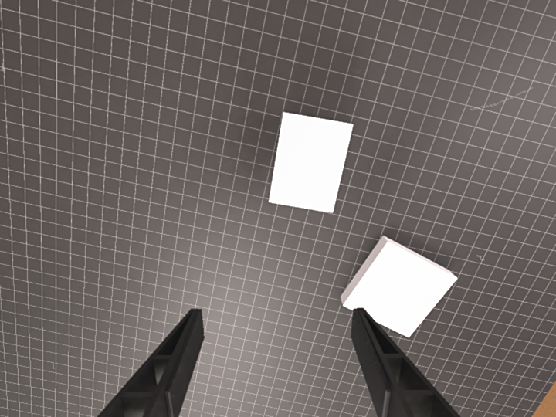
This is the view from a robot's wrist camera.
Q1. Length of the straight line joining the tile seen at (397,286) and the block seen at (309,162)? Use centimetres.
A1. 9.5 centimeters.

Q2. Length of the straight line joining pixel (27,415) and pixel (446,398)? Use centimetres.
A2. 30.1 centimeters.

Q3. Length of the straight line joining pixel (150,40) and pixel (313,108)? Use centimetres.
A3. 8.4 centimeters.

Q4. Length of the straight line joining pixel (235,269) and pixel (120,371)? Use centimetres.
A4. 11.5 centimeters.

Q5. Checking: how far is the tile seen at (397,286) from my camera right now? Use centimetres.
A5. 16.4 centimeters.

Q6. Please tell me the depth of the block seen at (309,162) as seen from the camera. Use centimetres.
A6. 11.7 centimeters.

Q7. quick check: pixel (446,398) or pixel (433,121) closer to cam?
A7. Pixel (433,121).

